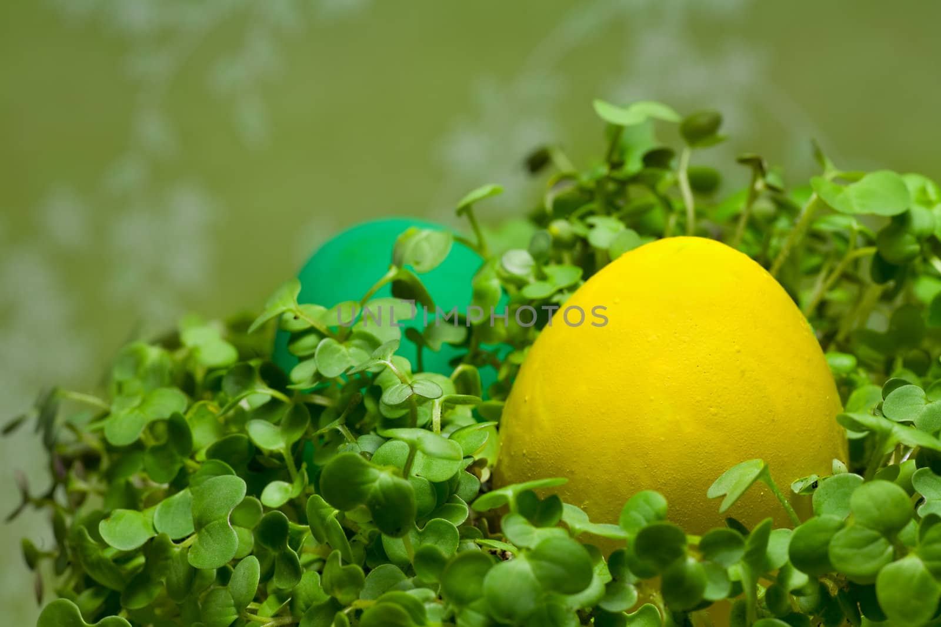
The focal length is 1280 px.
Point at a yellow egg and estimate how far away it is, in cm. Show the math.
Pixel: (673, 389)
Opposite edges: (503, 412), (826, 366)
Span in the image = √((826 − 503)² + (412 − 366)²) = 326 px
Real span ≈ 4.2 cm
Depth = focal length × real span ÷ span in the image = 1280 × 4.2 ÷ 326 = 16.5 cm
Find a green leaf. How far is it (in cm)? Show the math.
Pixel: (866, 194)
Opposite edges: (814, 190), (910, 195)
Span in the image = √((910 − 814)² + (195 − 190)²) = 96 px
Real span ≈ 1.4 cm
Depth = focal length × real span ÷ span in the image = 1280 × 1.4 ÷ 96 = 18.7 cm
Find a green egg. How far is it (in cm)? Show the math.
Pixel: (368, 267)
Opposite edges: (299, 272), (471, 293)
Span in the image = √((471 − 299)² + (293 − 272)²) = 173 px
Real span ≈ 2.9 cm
Depth = focal length × real span ÷ span in the image = 1280 × 2.9 ÷ 173 = 21.5 cm
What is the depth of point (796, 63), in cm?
26.6
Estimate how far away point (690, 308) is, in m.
0.167
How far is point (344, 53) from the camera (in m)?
0.273
